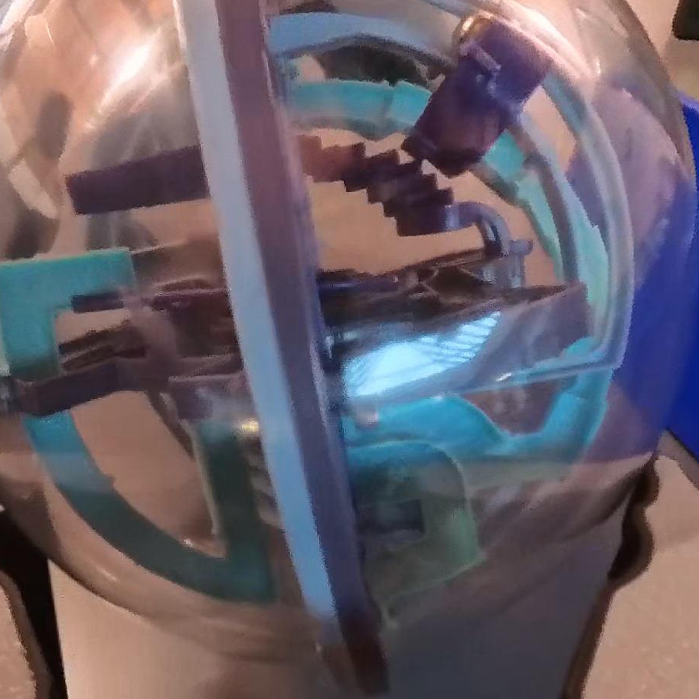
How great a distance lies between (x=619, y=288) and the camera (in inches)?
3.80

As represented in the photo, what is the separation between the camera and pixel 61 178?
8.8 cm

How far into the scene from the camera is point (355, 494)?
0.081m

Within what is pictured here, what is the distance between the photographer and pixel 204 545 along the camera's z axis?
8.5cm

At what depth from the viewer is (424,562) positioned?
0.087 metres

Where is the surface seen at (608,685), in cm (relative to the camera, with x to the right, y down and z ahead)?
(3.1, 4.0, 6.8)

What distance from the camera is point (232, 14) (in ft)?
0.243

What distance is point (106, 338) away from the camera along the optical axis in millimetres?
85

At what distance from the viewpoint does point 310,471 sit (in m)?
0.070

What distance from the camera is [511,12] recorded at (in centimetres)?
9.8
